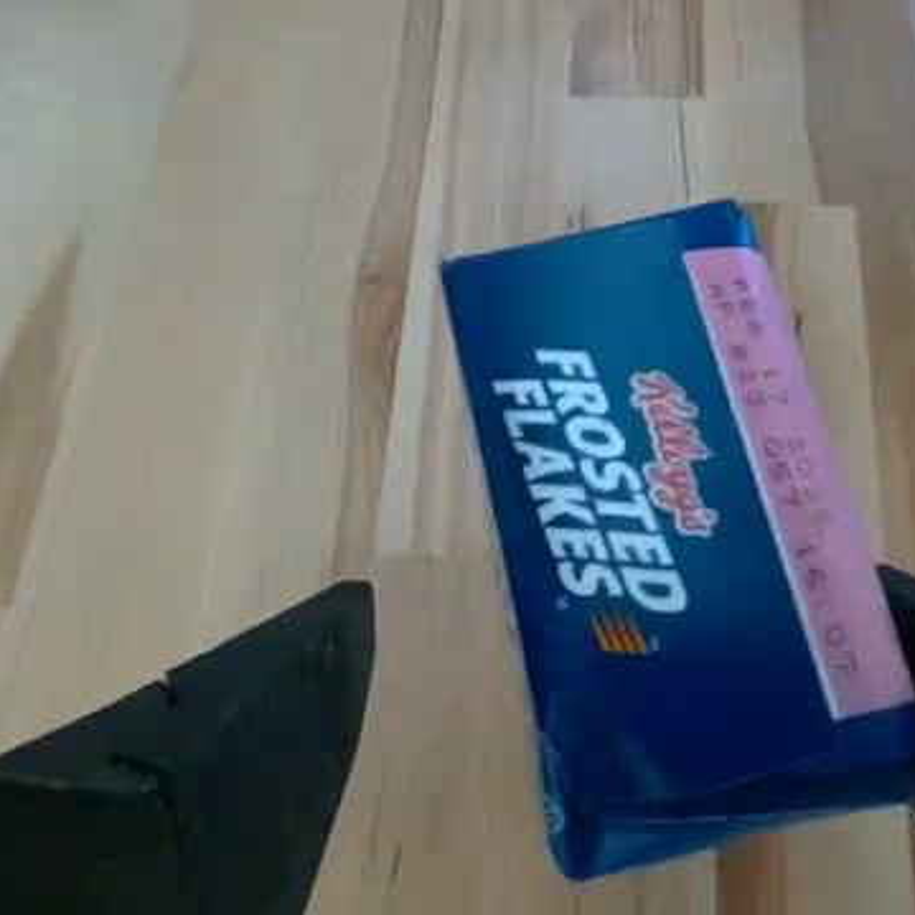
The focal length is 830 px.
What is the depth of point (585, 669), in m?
0.085
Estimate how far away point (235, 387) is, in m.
0.235
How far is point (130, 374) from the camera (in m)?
0.237
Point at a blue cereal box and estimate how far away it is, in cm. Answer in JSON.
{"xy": [730, 720], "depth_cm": 8.3}
